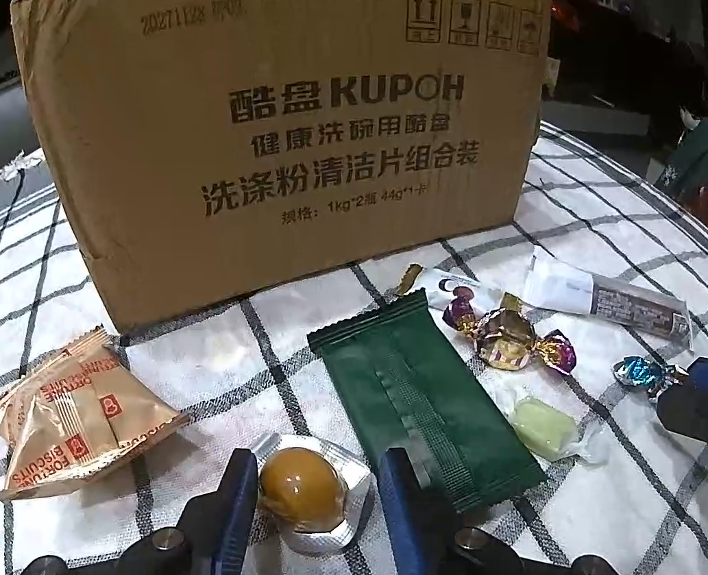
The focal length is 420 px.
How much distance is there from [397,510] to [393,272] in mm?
137

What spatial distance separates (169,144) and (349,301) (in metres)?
0.105

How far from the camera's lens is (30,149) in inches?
18.13

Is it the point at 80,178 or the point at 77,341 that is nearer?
the point at 80,178

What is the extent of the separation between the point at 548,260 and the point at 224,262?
156mm

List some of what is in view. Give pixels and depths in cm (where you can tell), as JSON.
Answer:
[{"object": "purple-ended gold candy", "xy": [508, 340], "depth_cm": 15.9}, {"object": "cardboard box", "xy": [282, 135], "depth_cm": 15.2}, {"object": "clear foil-edged pack", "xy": [306, 491]}, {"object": "fortune biscuit packet", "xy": [80, 423], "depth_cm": 10.3}, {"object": "dark green wrapper", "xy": [419, 409], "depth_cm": 13.8}, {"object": "pale green sweet", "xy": [543, 430], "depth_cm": 13.2}]

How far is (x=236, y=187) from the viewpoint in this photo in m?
0.156

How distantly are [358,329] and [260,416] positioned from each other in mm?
50

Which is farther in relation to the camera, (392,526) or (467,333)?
(467,333)

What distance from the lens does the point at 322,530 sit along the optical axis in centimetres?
10.8

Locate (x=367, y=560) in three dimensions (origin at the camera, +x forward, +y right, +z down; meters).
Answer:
(0.105, 0.006, 0.080)

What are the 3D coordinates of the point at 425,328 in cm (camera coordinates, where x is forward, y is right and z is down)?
(16.5, 2.9, 1.6)

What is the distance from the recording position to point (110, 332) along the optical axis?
173mm

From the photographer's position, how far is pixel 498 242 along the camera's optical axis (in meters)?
0.239

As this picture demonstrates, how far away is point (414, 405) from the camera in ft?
0.457

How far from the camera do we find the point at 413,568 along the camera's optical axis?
0.068m

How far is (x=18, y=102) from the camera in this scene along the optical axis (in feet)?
1.450

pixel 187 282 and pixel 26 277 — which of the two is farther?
pixel 26 277
